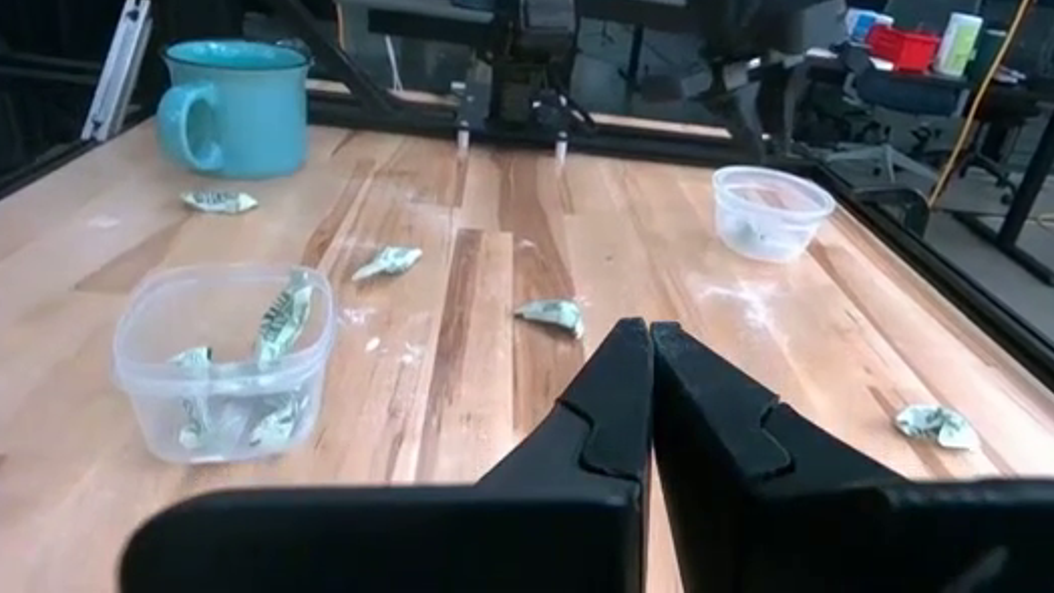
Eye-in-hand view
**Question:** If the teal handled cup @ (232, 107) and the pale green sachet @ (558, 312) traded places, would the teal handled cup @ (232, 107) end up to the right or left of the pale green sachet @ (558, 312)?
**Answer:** Right

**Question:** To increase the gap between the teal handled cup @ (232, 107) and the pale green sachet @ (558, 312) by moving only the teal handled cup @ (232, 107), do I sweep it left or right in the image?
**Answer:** Left

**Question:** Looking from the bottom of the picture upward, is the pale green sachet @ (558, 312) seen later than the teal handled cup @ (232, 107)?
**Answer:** No

